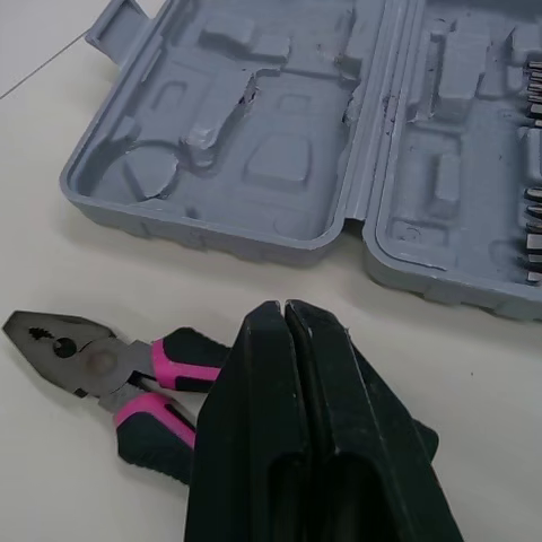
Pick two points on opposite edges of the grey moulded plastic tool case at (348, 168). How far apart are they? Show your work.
True size ≈ 19.7 cm
Endpoints: (66, 168), (536, 168)
Size in the image = 536 − 66 = 470 px
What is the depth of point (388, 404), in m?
0.065
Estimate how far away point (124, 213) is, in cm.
18.0
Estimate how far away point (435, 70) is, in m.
0.211
